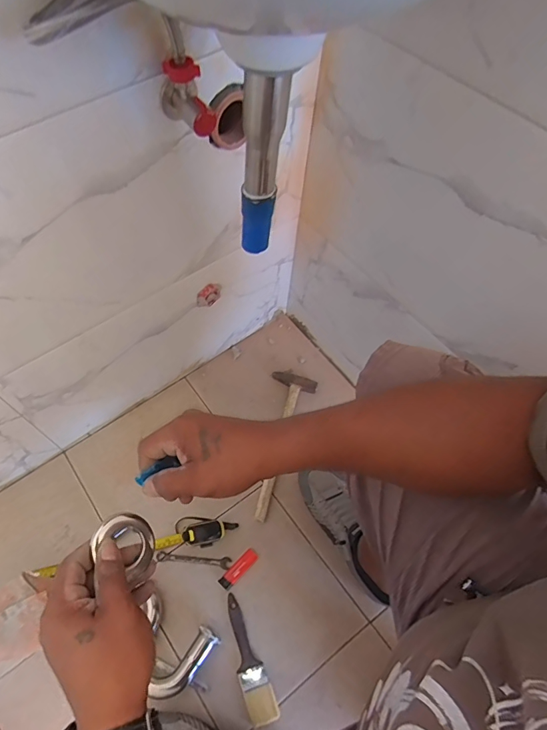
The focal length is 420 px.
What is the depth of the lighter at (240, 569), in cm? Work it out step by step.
Edge pixels: (255, 552), (222, 586)
True size parallel to the image plane ≈ 8.8 cm
Size in pixels = √((255 - 222)² + (586 - 552)²) = 47 px
Depth = focal length × true size / size in pixels = 420 × 8.8 / 47 = 78.6 cm
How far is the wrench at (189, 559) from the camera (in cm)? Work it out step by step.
Edge pixels: (156, 557), (231, 564)
True size parallel to the image plane ≈ 14.0 cm
Size in pixels = √((231 - 156)² + (564 - 557)²) = 75 px
Depth = focal length × true size / size in pixels = 420 × 14.0 / 75 = 78.4 cm
